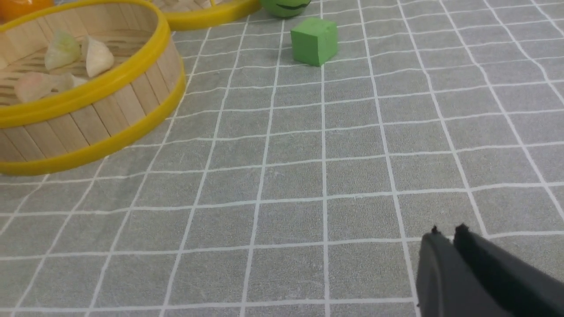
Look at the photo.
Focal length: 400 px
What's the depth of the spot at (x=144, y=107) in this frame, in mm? ~371 mm.
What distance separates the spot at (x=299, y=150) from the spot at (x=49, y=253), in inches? ~7.9 in.
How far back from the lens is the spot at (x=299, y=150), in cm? ~33.2 cm.
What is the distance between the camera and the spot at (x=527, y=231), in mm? ~248 mm.
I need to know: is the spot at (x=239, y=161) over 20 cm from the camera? Yes.
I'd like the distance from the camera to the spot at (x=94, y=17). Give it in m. ~0.464 m.
